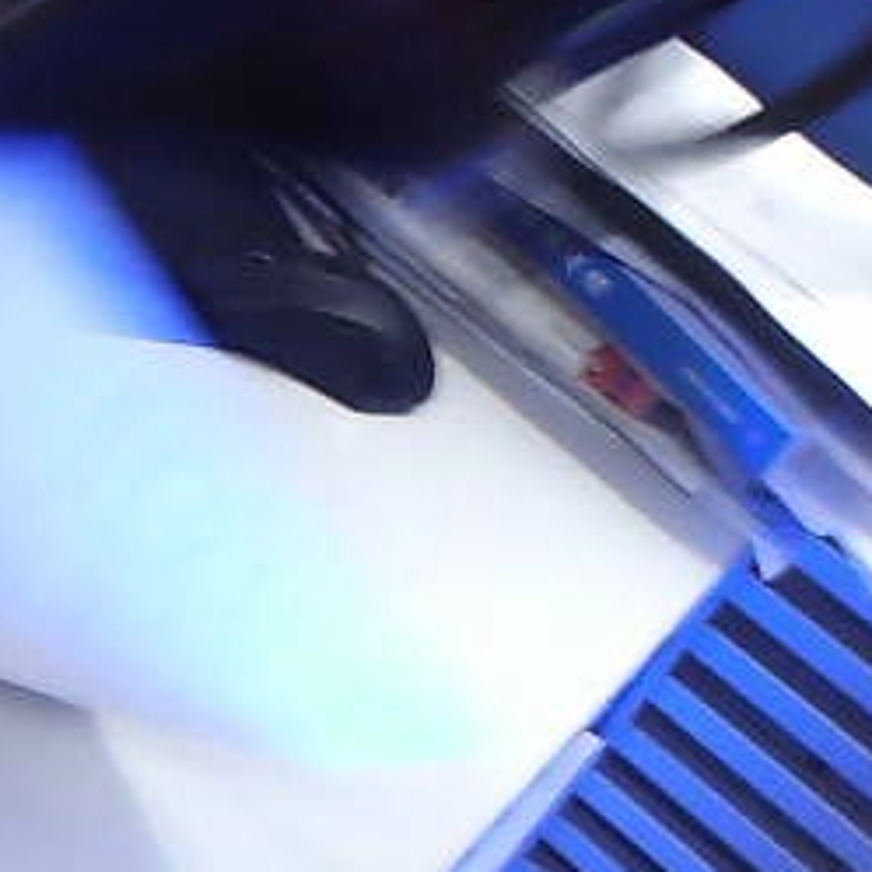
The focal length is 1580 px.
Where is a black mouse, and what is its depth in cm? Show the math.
Position in the image: (309, 313)
Edges: (198, 263), (432, 374)
Size in pixels = √((432 − 198)² + (374 − 263)²) = 259 px
Real size ≈ 10.9 cm
Distance from the camera = focal length × real size / size in pixels = 1580 × 10.9 / 259 = 66.5 cm
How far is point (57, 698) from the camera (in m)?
0.434
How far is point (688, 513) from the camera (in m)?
0.734
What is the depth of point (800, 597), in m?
1.055
